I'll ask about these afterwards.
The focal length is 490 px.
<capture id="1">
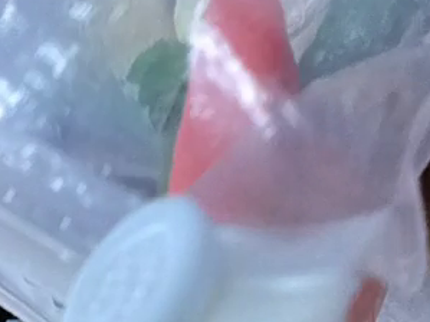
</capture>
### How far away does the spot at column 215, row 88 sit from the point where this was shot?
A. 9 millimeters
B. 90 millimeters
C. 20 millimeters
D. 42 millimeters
B. 90 millimeters

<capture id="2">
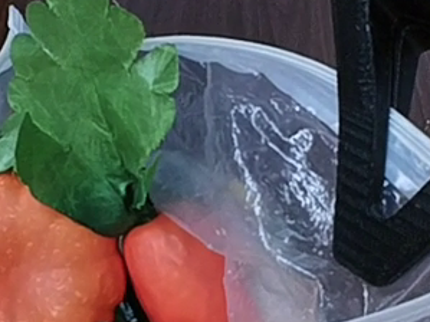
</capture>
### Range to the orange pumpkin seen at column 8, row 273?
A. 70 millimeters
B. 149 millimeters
B. 149 millimeters

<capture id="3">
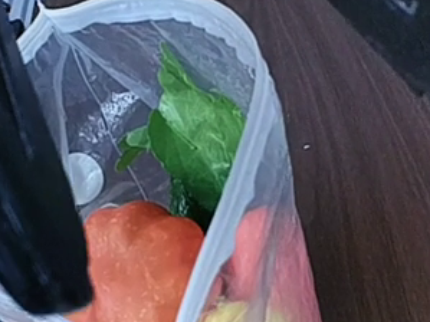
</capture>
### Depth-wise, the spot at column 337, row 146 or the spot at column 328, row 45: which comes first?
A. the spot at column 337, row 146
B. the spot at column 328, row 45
A. the spot at column 337, row 146

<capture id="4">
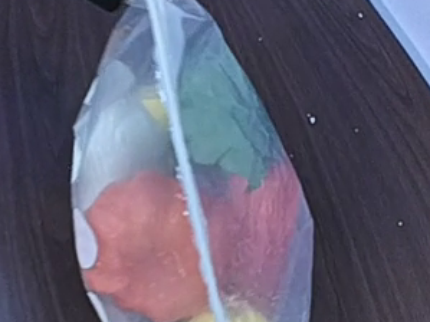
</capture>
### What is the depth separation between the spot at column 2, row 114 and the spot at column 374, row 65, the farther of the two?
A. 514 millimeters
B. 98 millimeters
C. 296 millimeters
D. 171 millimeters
B. 98 millimeters

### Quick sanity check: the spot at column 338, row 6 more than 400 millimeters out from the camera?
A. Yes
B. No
A. Yes

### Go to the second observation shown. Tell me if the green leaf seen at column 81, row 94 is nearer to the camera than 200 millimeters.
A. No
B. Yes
B. Yes

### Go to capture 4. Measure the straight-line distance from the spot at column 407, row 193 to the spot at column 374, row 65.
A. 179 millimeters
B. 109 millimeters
A. 179 millimeters

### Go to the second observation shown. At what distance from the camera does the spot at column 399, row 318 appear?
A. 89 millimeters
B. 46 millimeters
A. 89 millimeters

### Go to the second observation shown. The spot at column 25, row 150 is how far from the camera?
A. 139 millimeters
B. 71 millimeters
A. 139 millimeters

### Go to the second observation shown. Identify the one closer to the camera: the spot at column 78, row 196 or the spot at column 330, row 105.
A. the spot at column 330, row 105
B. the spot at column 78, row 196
A. the spot at column 330, row 105

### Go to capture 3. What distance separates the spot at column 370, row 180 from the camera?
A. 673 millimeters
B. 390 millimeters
B. 390 millimeters

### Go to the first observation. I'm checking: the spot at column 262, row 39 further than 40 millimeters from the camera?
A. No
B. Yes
B. Yes

